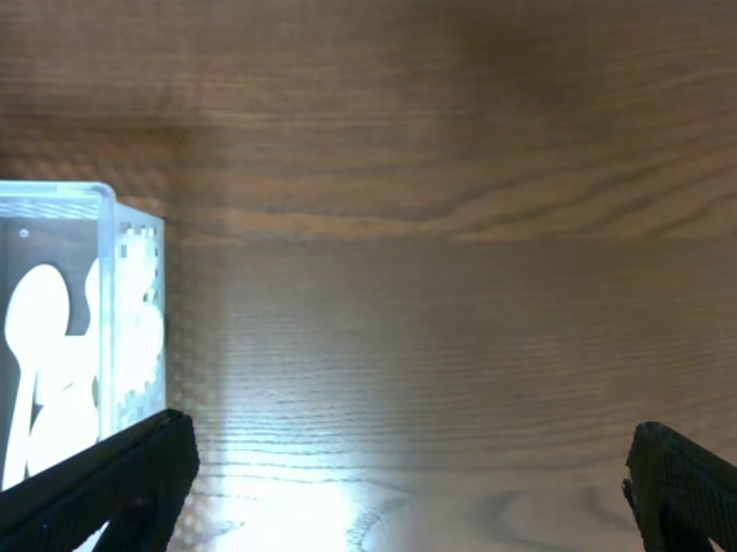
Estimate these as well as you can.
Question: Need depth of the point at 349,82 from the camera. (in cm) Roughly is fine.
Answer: 34 cm, roughly.

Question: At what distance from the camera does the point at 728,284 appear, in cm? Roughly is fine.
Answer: Depth: 34 cm.

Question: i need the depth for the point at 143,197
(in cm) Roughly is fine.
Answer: About 34 cm.

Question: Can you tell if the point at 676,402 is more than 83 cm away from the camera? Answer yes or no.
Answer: no

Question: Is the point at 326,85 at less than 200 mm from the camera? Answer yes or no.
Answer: no

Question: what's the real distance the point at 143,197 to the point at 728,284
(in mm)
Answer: Straight line: 416 mm.

